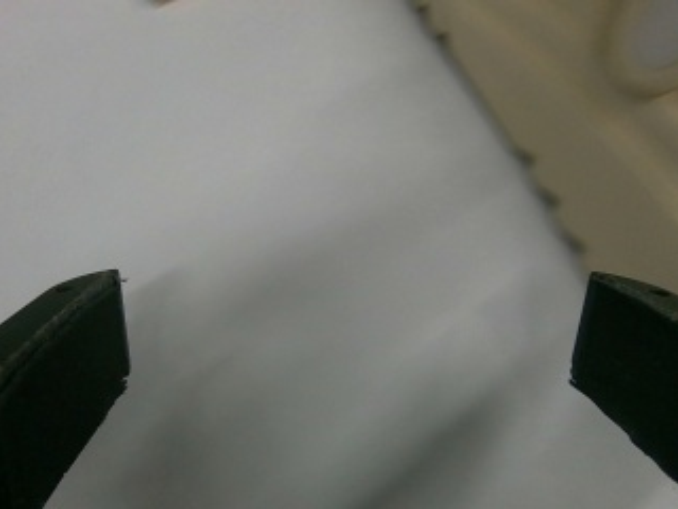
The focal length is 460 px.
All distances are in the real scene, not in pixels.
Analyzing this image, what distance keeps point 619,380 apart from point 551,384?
0.044 meters

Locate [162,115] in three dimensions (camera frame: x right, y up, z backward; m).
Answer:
(-0.060, 0.047, -0.152)

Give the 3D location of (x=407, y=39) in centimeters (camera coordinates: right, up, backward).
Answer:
(2.6, 8.3, -17.8)

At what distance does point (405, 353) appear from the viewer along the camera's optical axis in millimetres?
128

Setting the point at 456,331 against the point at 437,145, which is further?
the point at 437,145

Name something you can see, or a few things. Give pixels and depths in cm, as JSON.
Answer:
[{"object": "clog", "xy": [602, 128], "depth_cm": 13.2}]

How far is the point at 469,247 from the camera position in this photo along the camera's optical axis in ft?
0.468

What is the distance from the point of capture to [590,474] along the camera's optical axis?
119 millimetres

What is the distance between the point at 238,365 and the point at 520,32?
0.435 ft

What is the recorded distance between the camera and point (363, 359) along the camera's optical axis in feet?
0.413

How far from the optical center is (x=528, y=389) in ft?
0.415

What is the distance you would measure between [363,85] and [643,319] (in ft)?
0.391

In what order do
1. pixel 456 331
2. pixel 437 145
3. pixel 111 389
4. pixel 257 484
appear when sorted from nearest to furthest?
pixel 111 389 < pixel 257 484 < pixel 456 331 < pixel 437 145

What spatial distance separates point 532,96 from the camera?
14.9 cm

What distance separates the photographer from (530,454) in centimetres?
12.0

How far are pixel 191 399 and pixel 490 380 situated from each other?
0.260 ft

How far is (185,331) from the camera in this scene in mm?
123

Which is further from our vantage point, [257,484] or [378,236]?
[378,236]
